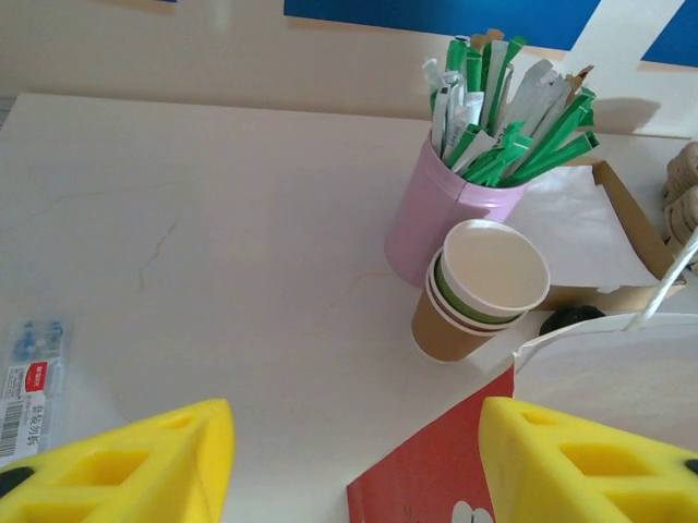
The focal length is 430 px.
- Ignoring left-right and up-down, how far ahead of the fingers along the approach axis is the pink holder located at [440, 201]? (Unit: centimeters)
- 29.8 centimeters.
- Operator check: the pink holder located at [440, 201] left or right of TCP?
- Right.
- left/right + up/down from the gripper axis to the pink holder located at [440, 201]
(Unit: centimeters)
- Right by 7.7 centimeters, then down by 4.5 centimeters.
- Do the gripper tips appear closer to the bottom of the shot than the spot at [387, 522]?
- No.
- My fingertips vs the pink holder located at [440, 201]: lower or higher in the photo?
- Lower.
